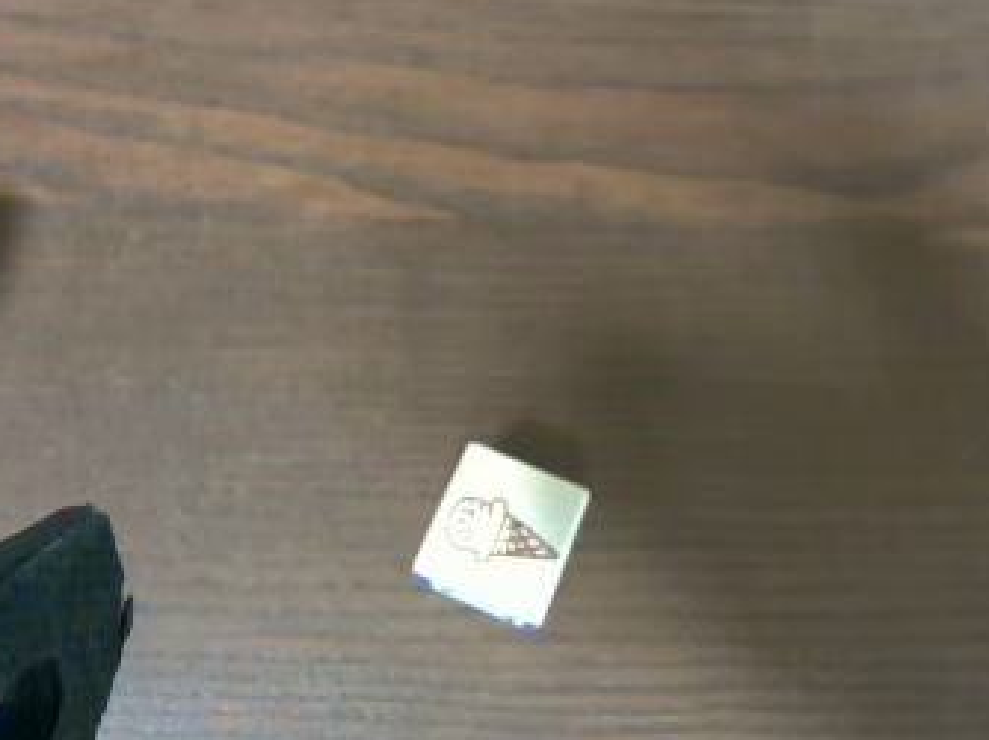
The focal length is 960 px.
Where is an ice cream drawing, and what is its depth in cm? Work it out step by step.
Position in the image: (487, 531)
Opposite edges: (448, 529), (534, 529)
Size in pixels = 534 − 448 = 86 px
Physical size ≈ 1.8 cm
Distance from the camera = focal length × physical size ÷ size in pixels = 960 × 1.8 ÷ 86 = 20.1 cm
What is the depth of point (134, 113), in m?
0.28
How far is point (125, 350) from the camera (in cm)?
24.6
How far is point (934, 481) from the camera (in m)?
0.25
